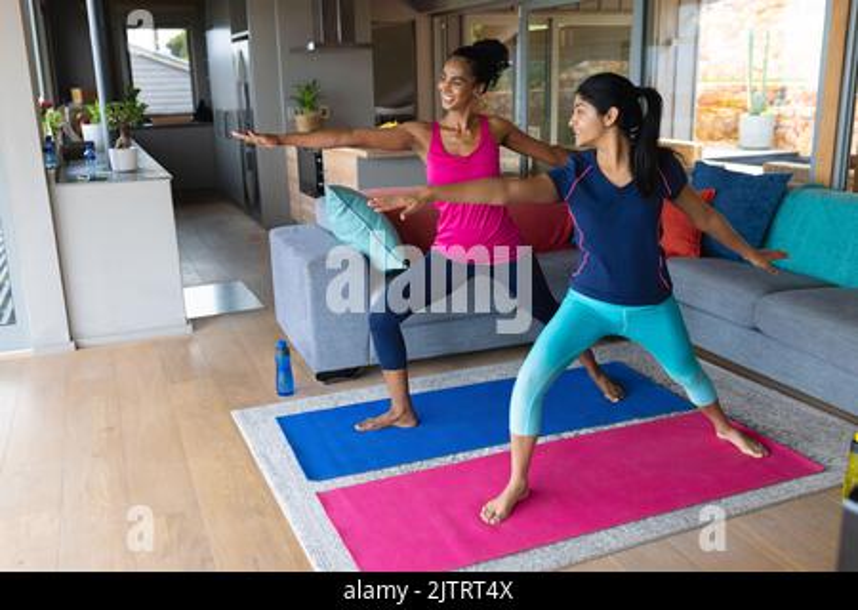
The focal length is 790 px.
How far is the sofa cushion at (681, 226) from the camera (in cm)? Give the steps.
Edges: (700, 190), (684, 257)
Actual size ≈ 35.1 cm
Size in pixels = sqrt((700 - 684)^2 + (257 - 190)^2) = 69 px
Depth = focal length * actual size / size in pixels = 790 * 35.1 / 69 = 401.9 cm
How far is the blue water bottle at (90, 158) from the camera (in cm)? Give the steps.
Edges: (89, 141), (89, 180)
Actual size ≈ 24.1 cm
Size in pixels = 180 - 141 = 39 px
Depth = focal length * actual size / size in pixels = 790 * 24.1 / 39 = 488.2 cm
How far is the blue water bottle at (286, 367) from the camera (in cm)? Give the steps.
Edges: (281, 338), (286, 396)
Actual size ≈ 24.7 cm
Size in pixels = sqrt((286 - 281)^2 + (396 - 338)^2) = 58 px
Depth = focal length * actual size / size in pixels = 790 * 24.7 / 58 = 336.4 cm
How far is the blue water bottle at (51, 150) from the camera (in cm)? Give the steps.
Edges: (46, 135), (52, 170)
Actual size ≈ 18.6 cm
Size in pixels = sqrt((52 - 46)^2 + (170 - 135)^2) = 36 px
Depth = focal length * actual size / size in pixels = 790 * 18.6 / 36 = 408.2 cm
